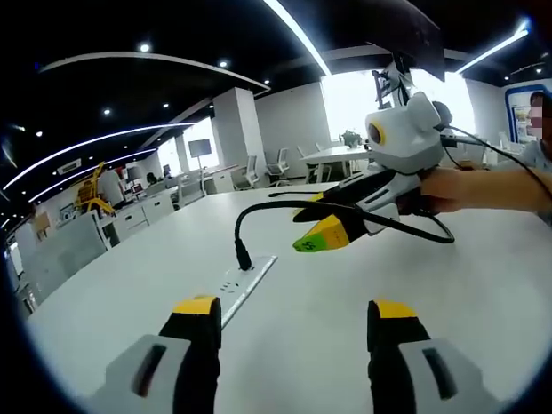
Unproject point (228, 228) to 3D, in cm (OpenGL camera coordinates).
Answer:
(-11.1, -5.0, -42.2)

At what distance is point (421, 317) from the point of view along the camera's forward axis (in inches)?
4.19

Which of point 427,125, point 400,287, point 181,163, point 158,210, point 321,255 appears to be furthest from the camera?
point 181,163

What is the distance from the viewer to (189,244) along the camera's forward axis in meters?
0.375

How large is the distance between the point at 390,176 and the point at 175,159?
683.8 centimetres

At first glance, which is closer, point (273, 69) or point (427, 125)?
point (427, 125)

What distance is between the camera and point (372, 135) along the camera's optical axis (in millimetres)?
177

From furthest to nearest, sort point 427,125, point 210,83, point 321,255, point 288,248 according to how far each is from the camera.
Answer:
point 210,83 → point 288,248 → point 321,255 → point 427,125

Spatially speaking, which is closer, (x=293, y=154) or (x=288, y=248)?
(x=288, y=248)

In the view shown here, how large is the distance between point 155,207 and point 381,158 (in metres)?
2.166

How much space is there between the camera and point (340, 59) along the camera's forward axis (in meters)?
2.938

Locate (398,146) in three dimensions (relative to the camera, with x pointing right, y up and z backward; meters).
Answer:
(0.114, 0.059, -0.143)

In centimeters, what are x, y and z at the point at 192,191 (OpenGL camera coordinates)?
(-110.5, 20.6, -230.4)

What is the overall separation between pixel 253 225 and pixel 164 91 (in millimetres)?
4018

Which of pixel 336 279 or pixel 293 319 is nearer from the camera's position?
pixel 293 319

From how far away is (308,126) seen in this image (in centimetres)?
432.2

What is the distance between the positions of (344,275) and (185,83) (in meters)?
4.117

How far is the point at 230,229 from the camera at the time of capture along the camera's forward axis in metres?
0.413

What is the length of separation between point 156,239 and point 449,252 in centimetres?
64.9

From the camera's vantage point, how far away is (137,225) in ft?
5.138

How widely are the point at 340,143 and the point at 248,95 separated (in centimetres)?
245.9

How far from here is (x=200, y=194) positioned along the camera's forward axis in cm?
243.2

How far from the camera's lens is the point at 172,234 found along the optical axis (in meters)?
0.469
